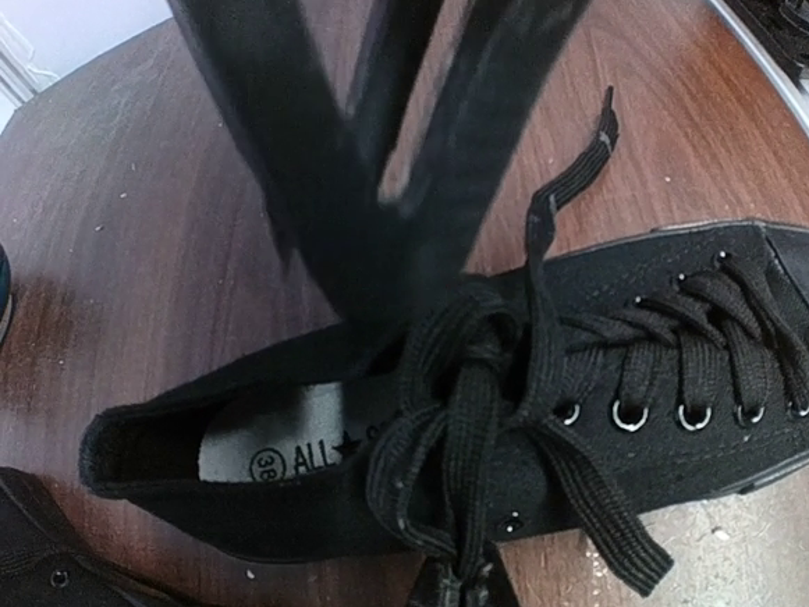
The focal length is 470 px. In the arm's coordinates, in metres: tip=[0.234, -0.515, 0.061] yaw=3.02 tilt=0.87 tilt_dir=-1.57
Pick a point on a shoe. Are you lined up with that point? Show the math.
Shoe: pixel (119, 604)
Spot straight below the gripper: (485, 550)
Offset right in the picture: about -0.119 m
Offset up in the picture: about -0.034 m
Picture right, in the arm's axes = (cos(yaw), sin(yaw)) = (cos(3.02), sin(3.02)) = (-0.993, 0.121)
Picture up, in the arm's axes = (-sin(yaw), cos(yaw)) = (-0.121, -0.993)
Move = offset right * picture right + offset up * picture up = -0.119 * (-0.993, 0.121) + (-0.034) * (-0.121, -0.993) = (0.122, 0.019) m
Target = tip + move = (0.234, -0.515) + (0.122, 0.019) = (0.356, -0.496) m
Distance to move = sqrt(0.122^2 + 0.019^2) = 0.123 m
Lined up (within 0.02 m)? 0.123 >= 0.02, so no
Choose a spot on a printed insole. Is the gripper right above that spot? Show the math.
Printed insole: pixel (288, 435)
Spot straight below the gripper: (485, 550)
Offset right in the picture: about -0.058 m
Offset up in the picture: about 0.033 m
Picture right, in the arm's axes = (cos(yaw), sin(yaw)) = (cos(3.02), sin(3.02)) = (-0.993, 0.121)
Picture up, in the arm's axes = (-sin(yaw), cos(yaw)) = (-0.121, -0.993)
Move = offset right * picture right + offset up * picture up = -0.058 * (-0.993, 0.121) + 0.033 * (-0.121, -0.993) = (0.054, -0.040) m
Target = tip + move = (0.234, -0.515) + (0.054, -0.040) = (0.288, -0.555) m
Distance to move = sqrt(0.054^2 + (-0.040)^2) = 0.067 m
Lined up (within 0.02 m)? 0.067 >= 0.02, so no
